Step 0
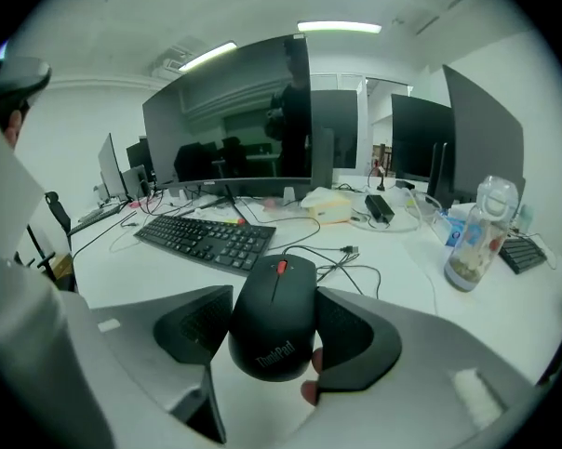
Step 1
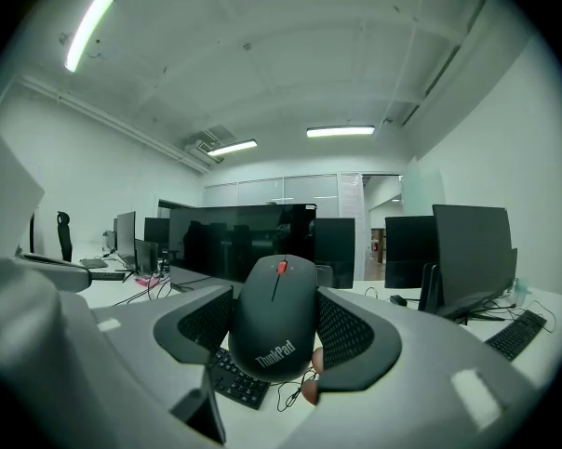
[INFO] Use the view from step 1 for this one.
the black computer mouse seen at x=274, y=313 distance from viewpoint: 7.7 cm
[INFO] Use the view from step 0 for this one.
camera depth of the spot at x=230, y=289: 10.5 cm
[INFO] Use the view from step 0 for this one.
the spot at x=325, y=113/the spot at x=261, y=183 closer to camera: the spot at x=261, y=183
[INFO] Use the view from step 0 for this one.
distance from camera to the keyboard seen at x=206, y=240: 27.6 cm
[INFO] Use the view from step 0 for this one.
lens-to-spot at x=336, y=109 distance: 48.3 cm
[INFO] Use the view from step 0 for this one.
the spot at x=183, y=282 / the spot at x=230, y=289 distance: 17.5 cm
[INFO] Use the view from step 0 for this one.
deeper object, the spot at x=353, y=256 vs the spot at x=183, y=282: the spot at x=353, y=256
